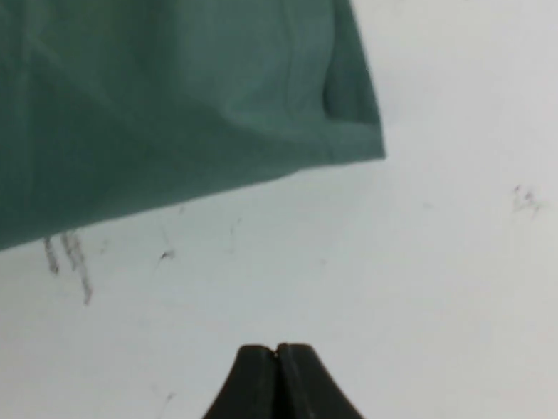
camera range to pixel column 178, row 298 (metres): 0.304
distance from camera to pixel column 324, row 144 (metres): 0.286
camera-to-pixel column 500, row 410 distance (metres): 0.282
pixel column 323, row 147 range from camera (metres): 0.286
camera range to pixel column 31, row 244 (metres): 0.315
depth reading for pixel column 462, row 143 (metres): 0.280
